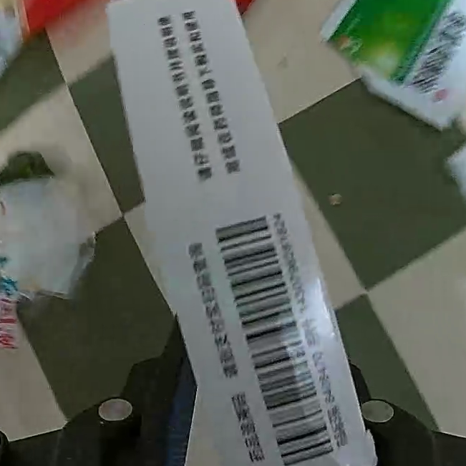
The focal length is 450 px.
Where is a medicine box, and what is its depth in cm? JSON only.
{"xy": [218, 199], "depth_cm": 7.2}
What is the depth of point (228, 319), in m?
0.069
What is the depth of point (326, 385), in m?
0.066
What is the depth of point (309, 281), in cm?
7.0
